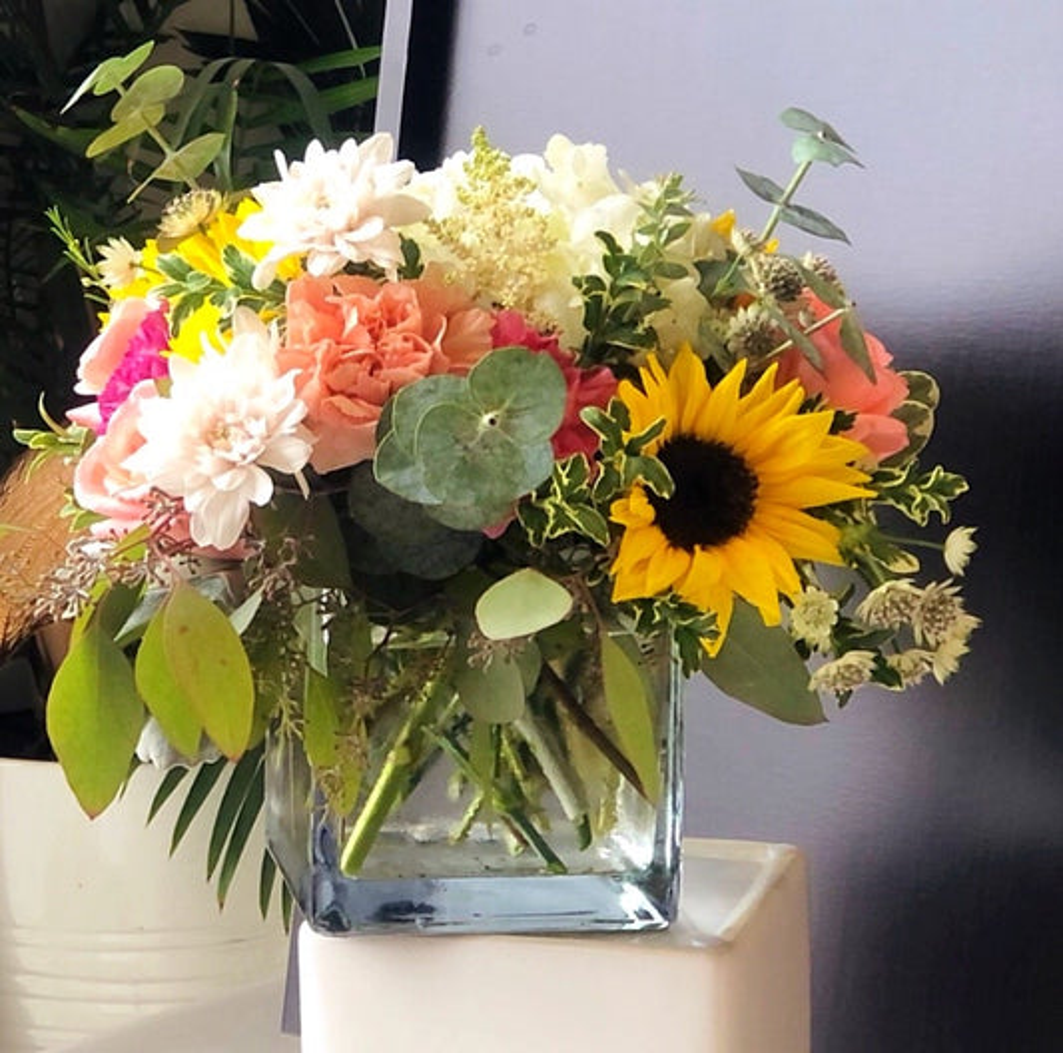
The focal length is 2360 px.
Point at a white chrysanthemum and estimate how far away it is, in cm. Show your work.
Pixel: (224, 433)
Opposite edges: (192, 537), (260, 322)
Size in pixels = sqrt((260 - 192)^2 + (537 - 322)^2) = 225 px
Real size ≈ 6.9 cm
Depth = focal length * real size / size in pixels = 2360 * 6.9 / 225 = 72.4 cm
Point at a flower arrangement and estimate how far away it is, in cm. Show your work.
Pixel: (477, 477)
Opposite edges: (70, 501), (956, 477)
Size in pixels = sqrt((956 - 70)^2 + (501 - 477)^2) = 886 px
Real size ≈ 28.7 cm
Depth = focal length * real size / size in pixels = 2360 * 28.7 / 886 = 76.4 cm
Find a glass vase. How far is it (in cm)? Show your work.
Pixel: (493, 808)
Opposite edges: (270, 844), (681, 776)
Size in pixels = sqrt((681 - 270)^2 + (844 - 776)^2) = 417 px
Real size ≈ 14.5 cm
Depth = focal length * real size / size in pixels = 2360 * 14.5 / 417 = 82.1 cm
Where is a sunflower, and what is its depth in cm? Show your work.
Pixel: (730, 491)
Opposite edges: (707, 647), (742, 363)
Size in pixels = sqrt((742 - 707)^2 + (647 - 363)^2) = 286 px
Real size ≈ 9.1 cm
Depth = focal length * real size / size in pixels = 2360 * 9.1 / 286 = 75.1 cm
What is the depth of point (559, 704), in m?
0.807
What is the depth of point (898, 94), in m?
0.991
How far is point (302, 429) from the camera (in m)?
0.728
